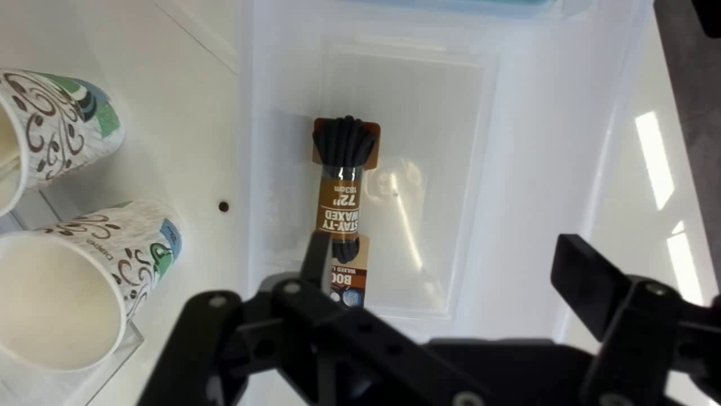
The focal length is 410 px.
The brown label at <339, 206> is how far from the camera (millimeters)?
286
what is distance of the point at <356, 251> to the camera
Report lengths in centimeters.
30.9
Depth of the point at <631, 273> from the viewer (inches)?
13.4
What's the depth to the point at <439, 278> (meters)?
0.345
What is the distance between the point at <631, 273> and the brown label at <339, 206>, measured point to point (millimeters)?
248
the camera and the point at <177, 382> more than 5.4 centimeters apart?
yes
